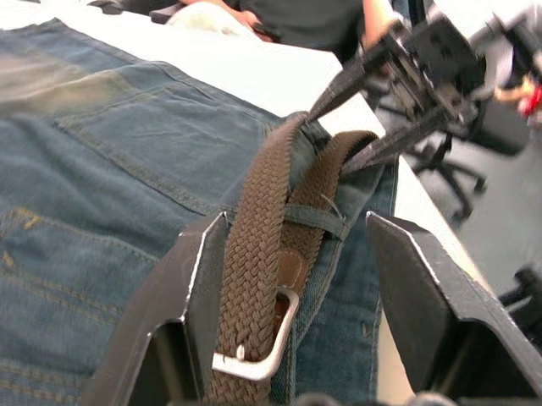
Prompt: In three-dimensional space, how far apart are the surface at (x=179, y=111) and the surface at (x=329, y=91)?
Response: 16.3 cm.

Prompt: The surface at (x=373, y=313) or the surface at (x=151, y=123): which one is nearer the camera?
Response: The surface at (x=373, y=313).

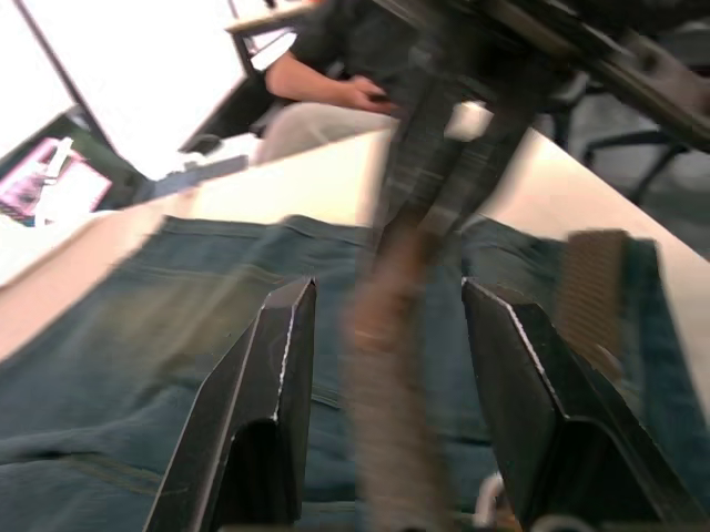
Prompt: In three-dimensional space, how far apart are the surface at (x=499, y=239) and the surface at (x=614, y=70)?
Response: 21.5 cm.

Prompt: The surface at (x=261, y=278) or the surface at (x=667, y=380): which one is nearer the camera?
Response: The surface at (x=667, y=380).

